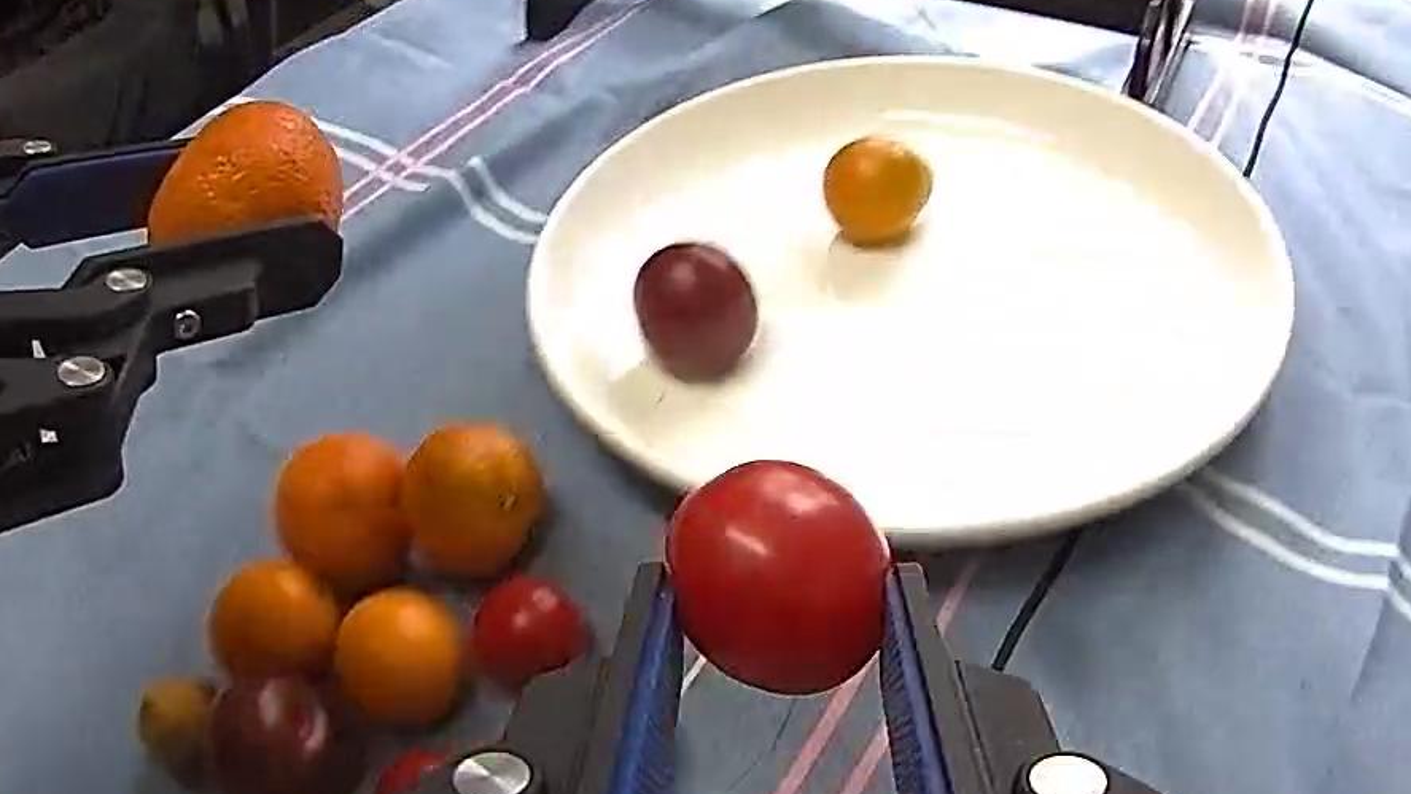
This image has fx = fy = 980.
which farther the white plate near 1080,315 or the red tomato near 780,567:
the white plate
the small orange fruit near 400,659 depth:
22.3 cm
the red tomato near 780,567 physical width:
2.6 cm
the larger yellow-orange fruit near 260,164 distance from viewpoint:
16.3 cm
